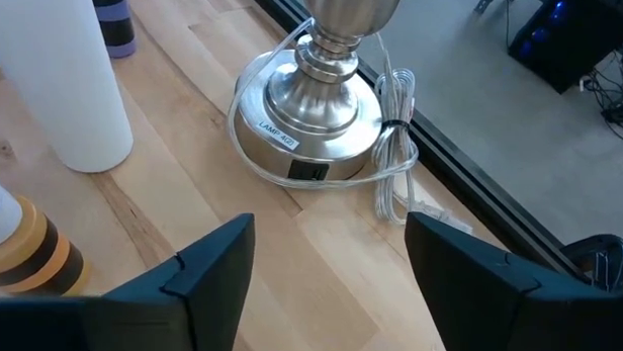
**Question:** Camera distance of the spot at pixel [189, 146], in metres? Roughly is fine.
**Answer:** roughly 0.26m

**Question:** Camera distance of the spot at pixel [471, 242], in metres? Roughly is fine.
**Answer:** roughly 0.08m

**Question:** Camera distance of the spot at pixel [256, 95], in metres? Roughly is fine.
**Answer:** roughly 0.26m

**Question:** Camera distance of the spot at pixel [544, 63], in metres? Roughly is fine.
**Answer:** roughly 2.10m

